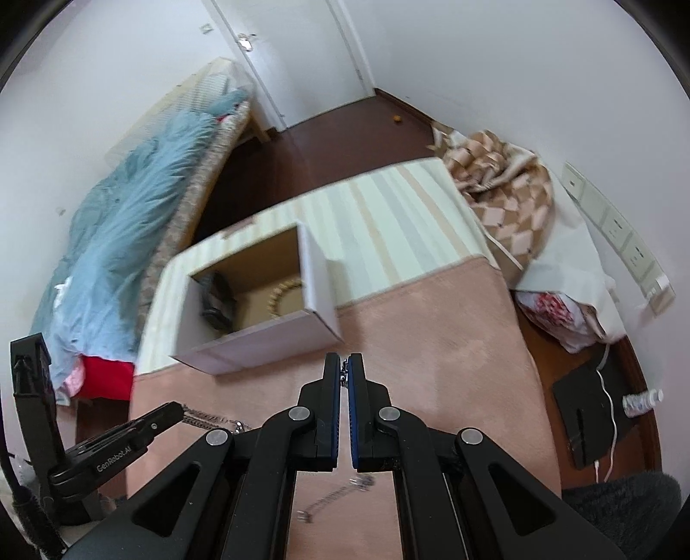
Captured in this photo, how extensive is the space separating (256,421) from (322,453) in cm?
22.9

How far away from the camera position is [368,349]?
0.844ft

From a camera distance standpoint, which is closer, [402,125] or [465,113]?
[465,113]

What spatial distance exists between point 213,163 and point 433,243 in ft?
3.496

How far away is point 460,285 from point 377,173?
255mm

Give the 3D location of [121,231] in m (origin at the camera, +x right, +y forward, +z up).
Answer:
(-0.543, 0.471, 0.152)

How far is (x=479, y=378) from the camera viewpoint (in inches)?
8.08

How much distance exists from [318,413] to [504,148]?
0.941 m

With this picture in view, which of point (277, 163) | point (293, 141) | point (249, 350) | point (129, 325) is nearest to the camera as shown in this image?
point (249, 350)

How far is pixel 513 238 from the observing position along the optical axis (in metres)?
0.544

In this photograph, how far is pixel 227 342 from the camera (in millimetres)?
234

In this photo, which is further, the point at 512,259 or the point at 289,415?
the point at 512,259

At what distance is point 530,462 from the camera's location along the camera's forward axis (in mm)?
147

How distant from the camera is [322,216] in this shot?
393 millimetres

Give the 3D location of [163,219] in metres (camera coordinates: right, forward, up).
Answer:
(-0.499, 0.597, 0.205)

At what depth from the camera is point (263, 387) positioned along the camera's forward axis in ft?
0.890

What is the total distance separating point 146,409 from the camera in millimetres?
310

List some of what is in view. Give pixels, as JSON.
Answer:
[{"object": "thin silver chain", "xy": [344, 374]}]
